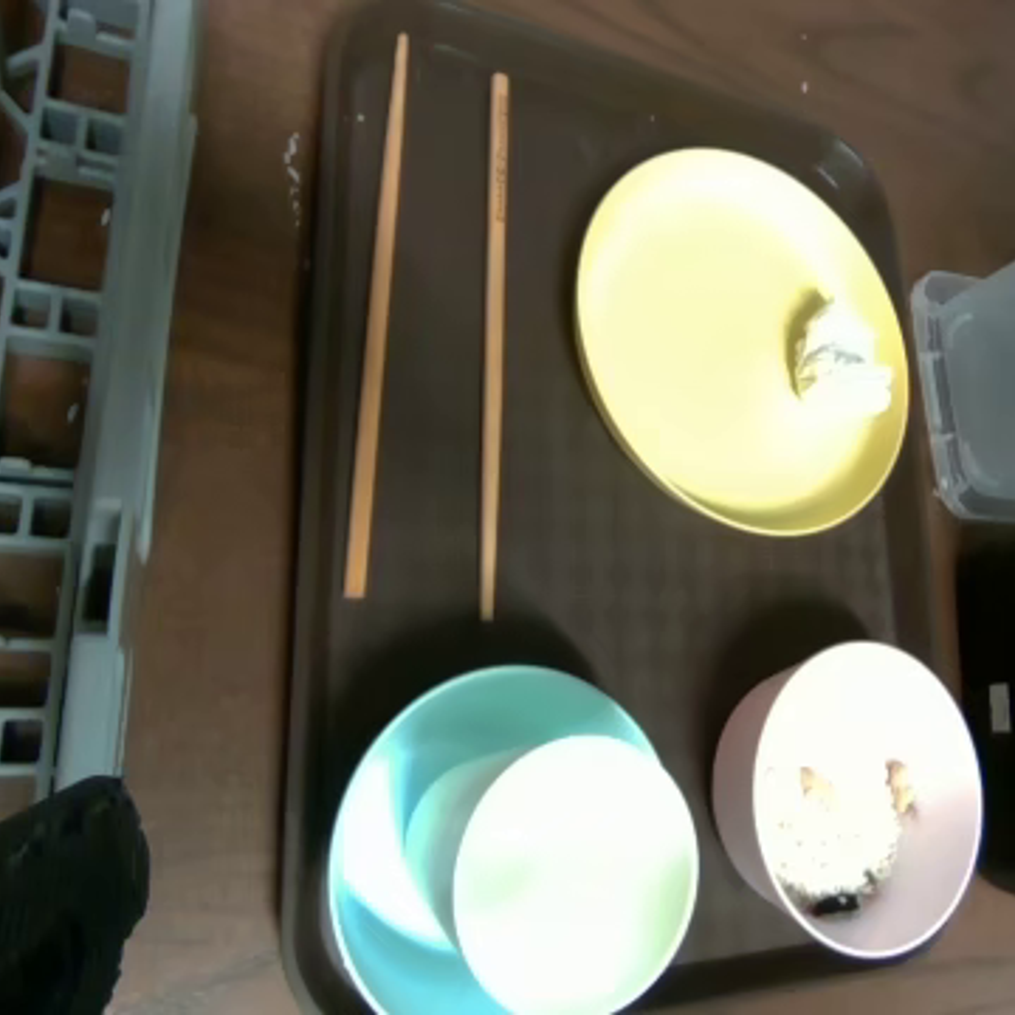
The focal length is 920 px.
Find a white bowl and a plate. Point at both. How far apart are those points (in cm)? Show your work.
White bowl: at (855, 709), depth ≈ 40.4 cm
Plate: at (723, 252), depth ≈ 44.0 cm
Offset across the image ≈ 21.8 cm
Depth offset = 44.0 − 40.4 = 3.6 cm
Straight-line distance = √(offset across the image² + depth offset²) = √(21.8² + 3.6²) = 22.1 cm
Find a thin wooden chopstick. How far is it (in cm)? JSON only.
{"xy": [396, 94], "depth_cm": 37.8}
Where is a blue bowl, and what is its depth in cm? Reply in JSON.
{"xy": [497, 709], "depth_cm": 29.9}
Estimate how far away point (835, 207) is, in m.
0.482
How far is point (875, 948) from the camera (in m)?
0.358
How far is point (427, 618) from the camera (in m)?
0.340
